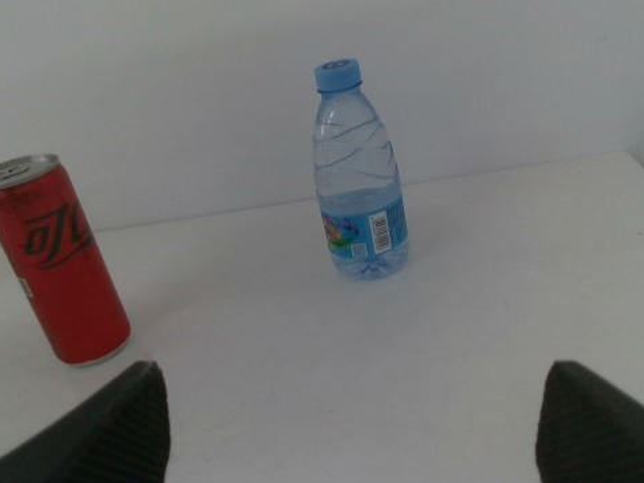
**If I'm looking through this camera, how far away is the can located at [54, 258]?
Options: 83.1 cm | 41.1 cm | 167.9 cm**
41.1 cm

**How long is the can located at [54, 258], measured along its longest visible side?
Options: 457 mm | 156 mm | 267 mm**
156 mm

